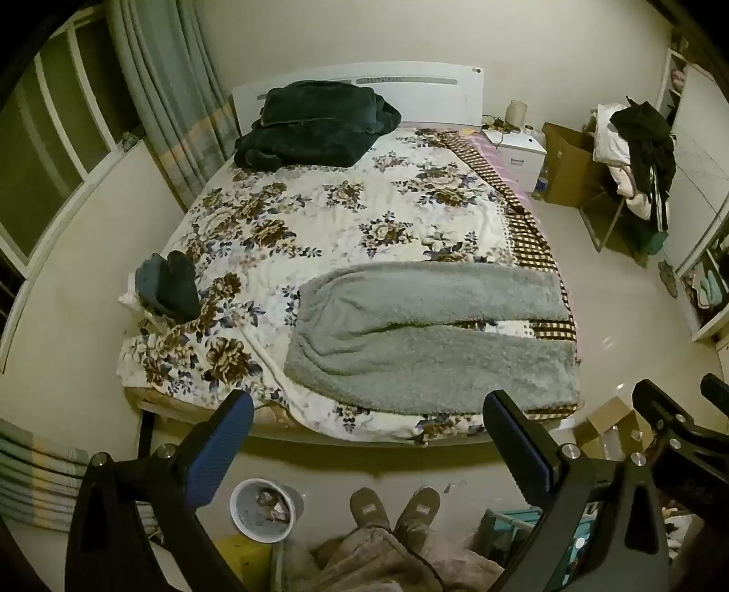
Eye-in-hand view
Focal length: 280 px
The direct distance between the fluffy grey fleece pants @ (423,332) and the floral-quilted bed @ (318,215) works out to 64.8 cm.
The direct distance between the surface at (304,209) and the surface at (426,79) works out to 131.9 cm.
The direct distance between the surface at (429,445) and the surface at (339,221) works out to 85.3 cm.
